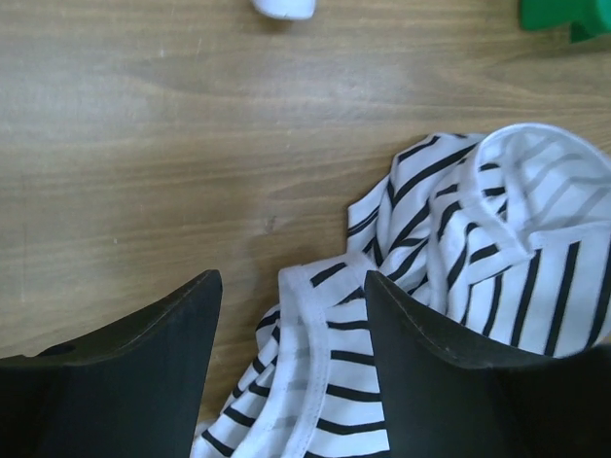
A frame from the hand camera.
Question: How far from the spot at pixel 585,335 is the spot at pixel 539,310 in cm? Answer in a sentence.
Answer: A string stretched from the spot at pixel 539,310 to the spot at pixel 585,335 would measure 2.7 centimeters.

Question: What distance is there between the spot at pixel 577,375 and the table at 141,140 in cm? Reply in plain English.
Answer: Straight-line distance, the spot at pixel 577,375 to the table at 141,140: 19.9 centimeters.

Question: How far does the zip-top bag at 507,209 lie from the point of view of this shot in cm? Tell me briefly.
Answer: I can't find the zip-top bag in this picture.

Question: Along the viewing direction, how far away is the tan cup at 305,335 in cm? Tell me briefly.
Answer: I can't find the tan cup in this picture.

